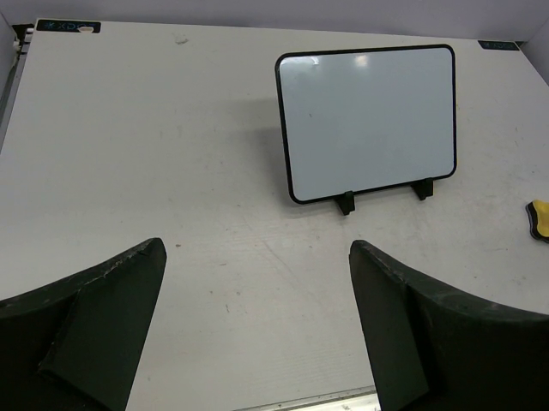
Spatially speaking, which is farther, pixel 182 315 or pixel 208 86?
pixel 208 86

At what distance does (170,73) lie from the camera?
0.619 meters

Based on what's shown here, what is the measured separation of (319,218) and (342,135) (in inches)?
5.07

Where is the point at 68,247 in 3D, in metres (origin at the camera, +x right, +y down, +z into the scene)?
(-0.264, 0.051, 0.441)

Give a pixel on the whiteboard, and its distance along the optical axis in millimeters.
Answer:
(369, 121), 505 millimeters

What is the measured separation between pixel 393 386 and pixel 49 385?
9.1cm

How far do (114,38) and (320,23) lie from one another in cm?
43.3

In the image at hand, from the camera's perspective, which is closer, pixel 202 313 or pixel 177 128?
pixel 202 313

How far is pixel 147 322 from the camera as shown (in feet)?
0.438

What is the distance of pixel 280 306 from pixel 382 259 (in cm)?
34.7

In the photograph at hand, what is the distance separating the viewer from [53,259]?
1.416ft

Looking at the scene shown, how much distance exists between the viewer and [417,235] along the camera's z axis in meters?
0.527

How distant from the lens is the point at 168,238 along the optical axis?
0.467 metres

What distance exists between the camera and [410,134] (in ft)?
1.735

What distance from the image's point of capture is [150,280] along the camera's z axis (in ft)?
0.447

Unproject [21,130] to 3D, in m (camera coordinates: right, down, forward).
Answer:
(-0.382, -0.122, 0.517)

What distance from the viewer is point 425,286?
91 millimetres

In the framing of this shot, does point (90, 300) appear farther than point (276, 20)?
No
